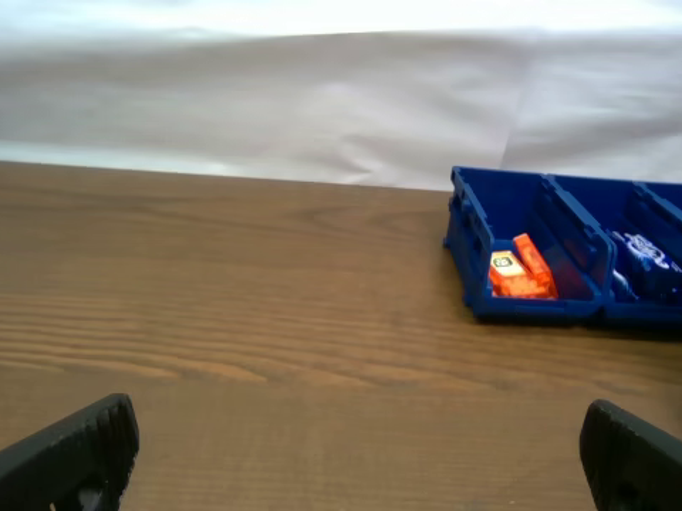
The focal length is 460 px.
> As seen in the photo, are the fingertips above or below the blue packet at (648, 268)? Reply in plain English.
In the photo, the fingertips are below the blue packet at (648, 268).
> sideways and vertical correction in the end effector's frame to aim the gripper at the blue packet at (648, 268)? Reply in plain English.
In the end effector's frame, pointing the fingers straight at the blue packet at (648, 268) calls for a shift of 0.243 metres to the right and 0.114 metres down.
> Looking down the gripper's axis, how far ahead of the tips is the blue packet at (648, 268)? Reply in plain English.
Measured along the approach axis, the fingertips are short of the blue packet at (648, 268) by 0.299 metres.
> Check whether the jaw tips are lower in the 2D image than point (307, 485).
No.
